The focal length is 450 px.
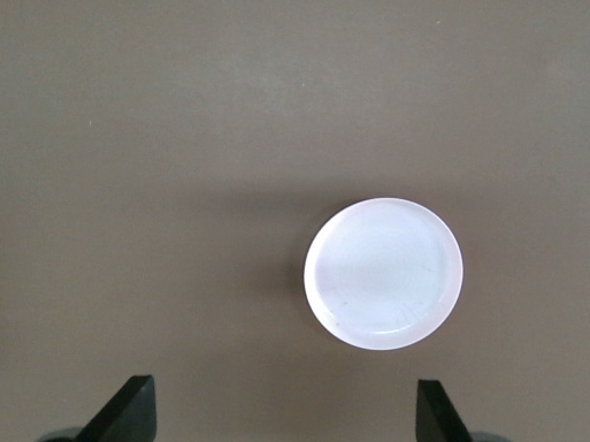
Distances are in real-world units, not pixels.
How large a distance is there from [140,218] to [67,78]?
170 millimetres

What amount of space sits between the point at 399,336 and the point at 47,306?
1.407 feet

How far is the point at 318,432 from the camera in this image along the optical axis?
0.573 meters

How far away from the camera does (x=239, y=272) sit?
53.6cm

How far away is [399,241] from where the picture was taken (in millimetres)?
522

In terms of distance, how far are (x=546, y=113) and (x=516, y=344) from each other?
0.284 metres

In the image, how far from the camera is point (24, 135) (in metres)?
0.513

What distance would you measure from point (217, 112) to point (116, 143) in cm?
12.0

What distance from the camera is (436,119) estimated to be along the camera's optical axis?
49.6 centimetres

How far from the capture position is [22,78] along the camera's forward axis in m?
0.502

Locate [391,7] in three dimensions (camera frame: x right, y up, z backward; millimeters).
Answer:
(104, 230, -476)

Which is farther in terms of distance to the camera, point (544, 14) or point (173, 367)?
point (173, 367)

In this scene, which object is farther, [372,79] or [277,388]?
[277,388]

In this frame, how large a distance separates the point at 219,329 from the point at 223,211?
0.485ft

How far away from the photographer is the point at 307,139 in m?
0.505

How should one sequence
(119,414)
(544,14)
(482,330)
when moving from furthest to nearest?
(482,330), (544,14), (119,414)

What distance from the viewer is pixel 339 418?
1.865 feet

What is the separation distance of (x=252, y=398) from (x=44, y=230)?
1.060 ft

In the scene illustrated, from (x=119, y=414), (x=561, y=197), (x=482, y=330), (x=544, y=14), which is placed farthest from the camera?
(x=482, y=330)

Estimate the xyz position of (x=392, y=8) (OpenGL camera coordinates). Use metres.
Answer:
(0.106, 0.229, -0.476)

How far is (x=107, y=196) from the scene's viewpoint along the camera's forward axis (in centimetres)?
52.4

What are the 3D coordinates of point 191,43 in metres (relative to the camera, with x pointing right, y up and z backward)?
(-0.112, 0.192, -0.490)
